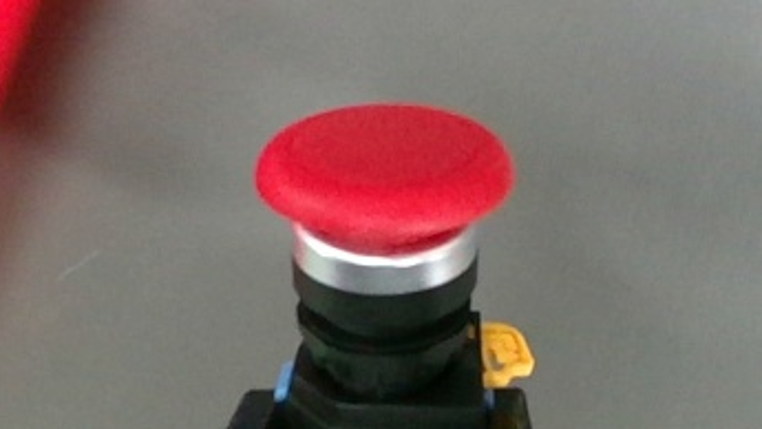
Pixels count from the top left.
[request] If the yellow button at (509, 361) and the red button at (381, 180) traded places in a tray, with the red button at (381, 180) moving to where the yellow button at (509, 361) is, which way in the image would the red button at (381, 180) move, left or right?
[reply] right
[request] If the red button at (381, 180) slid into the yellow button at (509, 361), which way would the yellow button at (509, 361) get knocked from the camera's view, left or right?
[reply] right
